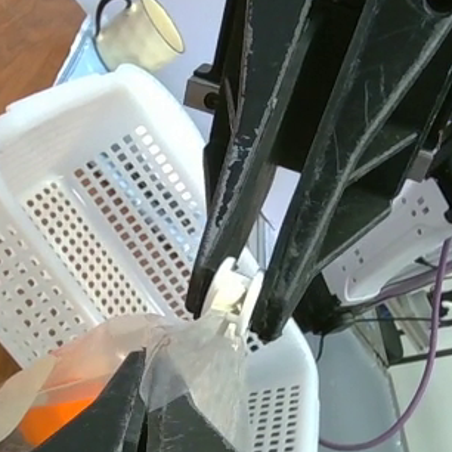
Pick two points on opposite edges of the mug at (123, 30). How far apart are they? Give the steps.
Real size ≈ 11.0 cm
Edges: (94, 29), (178, 32)
Size in pixels = √((178 - 94)² + (32 - 29)²) = 84 px
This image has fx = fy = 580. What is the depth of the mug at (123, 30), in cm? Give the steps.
Depth = focal length · real size / size in pixels = 580 · 11.0 / 84 = 76.0 cm
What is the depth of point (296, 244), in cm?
11.8
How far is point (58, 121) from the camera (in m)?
0.40
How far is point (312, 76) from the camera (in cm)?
13.4
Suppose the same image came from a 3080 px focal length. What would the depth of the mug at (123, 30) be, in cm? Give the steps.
Depth = focal length · real size / size in pixels = 3080 · 11.0 / 84 = 403.3 cm
